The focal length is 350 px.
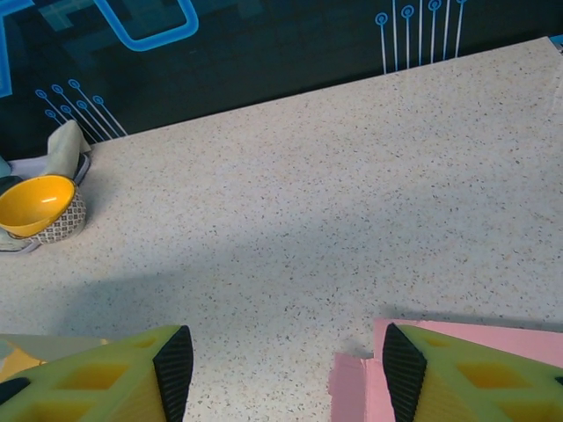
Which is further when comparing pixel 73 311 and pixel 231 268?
pixel 73 311

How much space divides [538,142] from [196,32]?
0.491 metres

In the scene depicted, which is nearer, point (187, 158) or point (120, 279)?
point (120, 279)

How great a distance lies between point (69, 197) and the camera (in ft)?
1.765

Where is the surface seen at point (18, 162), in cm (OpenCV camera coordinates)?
(-57.1, -11.3, 73.4)

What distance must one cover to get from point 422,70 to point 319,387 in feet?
1.584

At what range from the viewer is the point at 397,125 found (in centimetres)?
48.9

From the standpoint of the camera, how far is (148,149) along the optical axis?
2.079ft

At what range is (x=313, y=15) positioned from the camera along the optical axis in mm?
499

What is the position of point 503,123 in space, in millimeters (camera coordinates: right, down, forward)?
(284, -117, 438)

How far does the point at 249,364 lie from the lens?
35.9 centimetres

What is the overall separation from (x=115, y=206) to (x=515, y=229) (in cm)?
56.4

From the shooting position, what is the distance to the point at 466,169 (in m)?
0.416

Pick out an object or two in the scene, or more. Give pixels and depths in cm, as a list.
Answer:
- pink sheet (356, 391): 31.3 cm

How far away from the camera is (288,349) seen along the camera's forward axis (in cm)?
35.7

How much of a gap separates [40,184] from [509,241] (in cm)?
65.5

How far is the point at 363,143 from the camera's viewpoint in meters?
0.488

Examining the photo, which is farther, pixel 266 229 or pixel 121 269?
pixel 121 269
